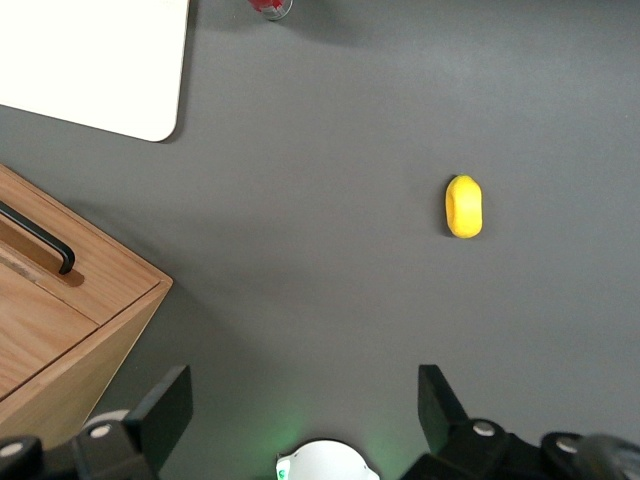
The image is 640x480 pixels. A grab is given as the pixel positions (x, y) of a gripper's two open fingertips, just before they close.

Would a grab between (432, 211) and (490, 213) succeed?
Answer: Yes

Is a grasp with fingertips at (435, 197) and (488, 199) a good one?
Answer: Yes

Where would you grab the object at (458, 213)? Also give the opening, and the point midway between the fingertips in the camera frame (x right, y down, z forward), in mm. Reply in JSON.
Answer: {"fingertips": [[438, 207], [482, 203]], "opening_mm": 59, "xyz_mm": [185, -48, 522]}

